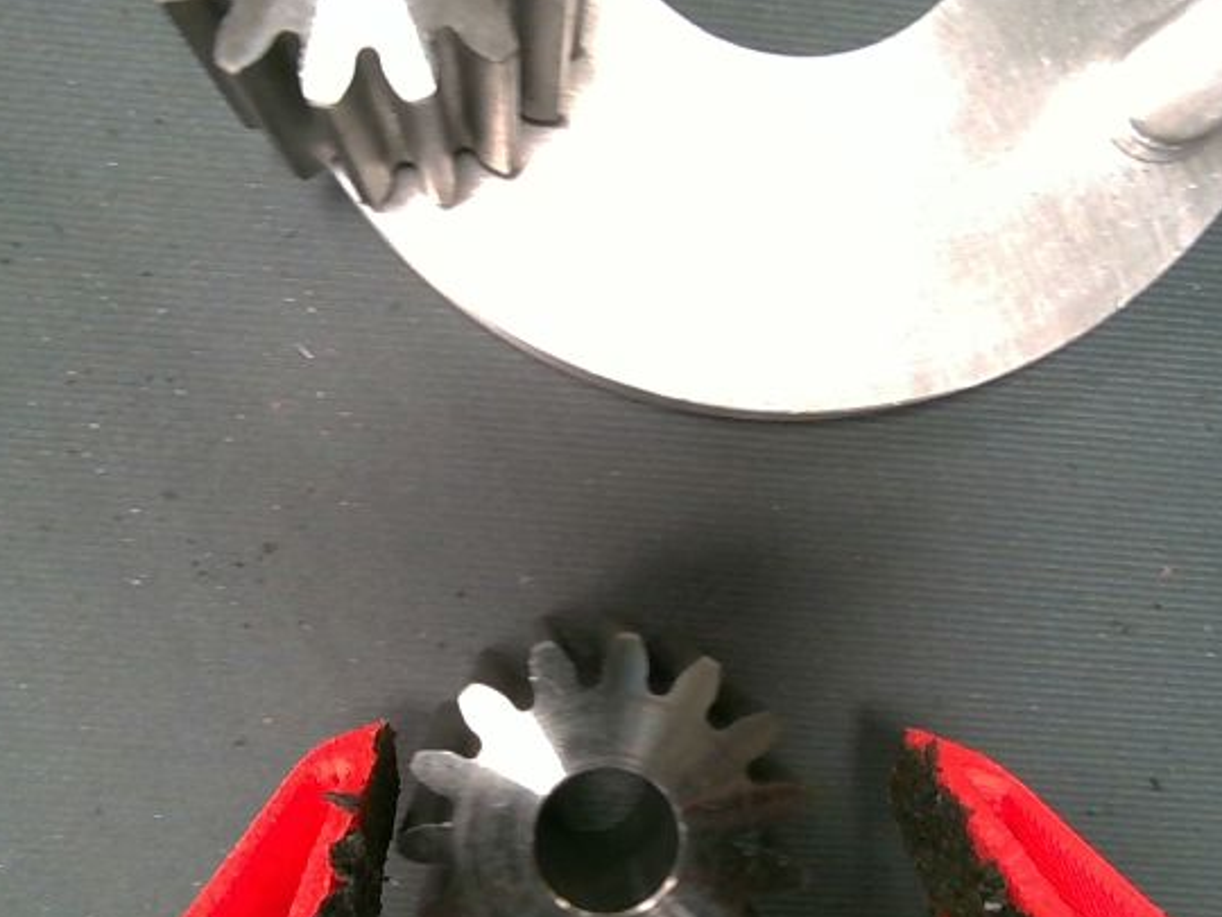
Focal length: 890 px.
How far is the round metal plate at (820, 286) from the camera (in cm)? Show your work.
True size ≈ 4.4 cm
Endpoints: (820, 57), (820, 413)
Size in pixels = 413 − 57 = 356 px
Depth = focal length × true size / size in pixels = 890 × 4.4 / 356 = 11.0 cm
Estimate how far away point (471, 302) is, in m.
0.108
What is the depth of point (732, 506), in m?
0.116
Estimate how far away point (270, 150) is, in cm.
11.2
